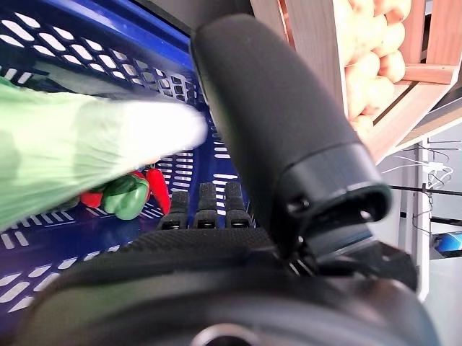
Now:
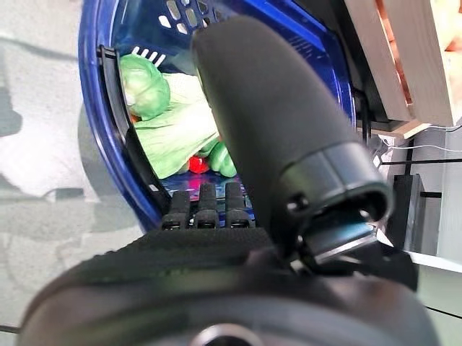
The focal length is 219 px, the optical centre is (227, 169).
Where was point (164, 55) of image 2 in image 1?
[29, 73]
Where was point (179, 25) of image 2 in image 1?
[37, 47]
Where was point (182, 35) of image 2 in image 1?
[48, 56]
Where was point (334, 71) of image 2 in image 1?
hidden
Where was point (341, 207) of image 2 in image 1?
on the gripper
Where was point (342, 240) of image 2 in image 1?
moved
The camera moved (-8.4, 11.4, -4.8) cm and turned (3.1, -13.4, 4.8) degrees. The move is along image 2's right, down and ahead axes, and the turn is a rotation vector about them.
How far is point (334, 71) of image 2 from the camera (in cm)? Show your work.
In image 1: hidden, so can't triangulate
Estimated depth: about 43.8 cm
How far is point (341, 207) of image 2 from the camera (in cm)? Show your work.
In image 1: it moves with the camera, so can't triangulate
Estimated depth: about 5.9 cm
